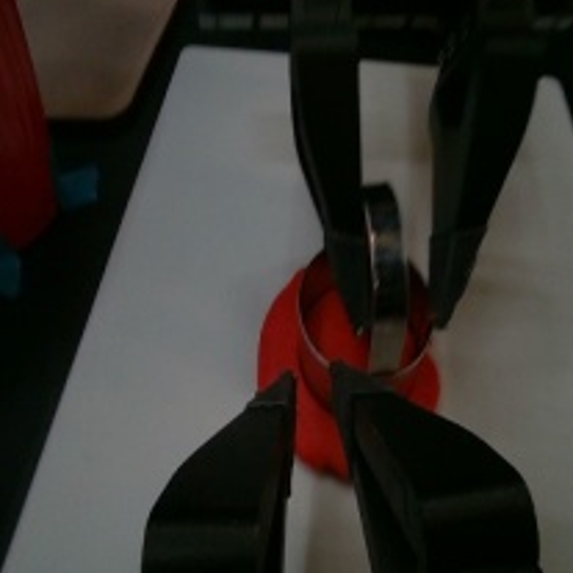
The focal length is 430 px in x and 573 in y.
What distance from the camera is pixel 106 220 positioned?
249mm

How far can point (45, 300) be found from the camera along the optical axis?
22.5 centimetres

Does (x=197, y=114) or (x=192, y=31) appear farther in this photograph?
(x=192, y=31)

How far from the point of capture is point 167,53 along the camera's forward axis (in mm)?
325

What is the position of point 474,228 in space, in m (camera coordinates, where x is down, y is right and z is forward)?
(-0.015, 0.067, 0.151)

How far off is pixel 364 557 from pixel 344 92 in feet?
0.409

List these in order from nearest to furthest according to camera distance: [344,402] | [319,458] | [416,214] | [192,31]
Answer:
[344,402], [319,458], [416,214], [192,31]

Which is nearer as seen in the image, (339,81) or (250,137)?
(339,81)

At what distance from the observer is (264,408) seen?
0.112m

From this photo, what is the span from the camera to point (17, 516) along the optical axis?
0.174 metres

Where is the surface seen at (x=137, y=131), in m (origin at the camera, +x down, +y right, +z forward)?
(-0.074, -0.095, 0.285)

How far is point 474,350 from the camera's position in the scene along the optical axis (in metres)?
0.199

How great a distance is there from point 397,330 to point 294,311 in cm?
5.6

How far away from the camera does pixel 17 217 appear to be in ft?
0.746

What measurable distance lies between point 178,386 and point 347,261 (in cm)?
9.1

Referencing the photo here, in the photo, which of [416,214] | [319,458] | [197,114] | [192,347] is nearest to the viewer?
[319,458]

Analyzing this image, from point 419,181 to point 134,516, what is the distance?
19.8cm

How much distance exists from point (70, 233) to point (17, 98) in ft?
0.189

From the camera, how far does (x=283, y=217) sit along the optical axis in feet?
0.796

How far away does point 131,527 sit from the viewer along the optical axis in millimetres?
168

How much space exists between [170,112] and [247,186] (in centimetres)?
7.6

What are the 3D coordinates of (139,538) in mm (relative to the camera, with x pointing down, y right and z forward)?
(73, -57, 166)

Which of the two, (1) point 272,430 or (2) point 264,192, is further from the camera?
(2) point 264,192
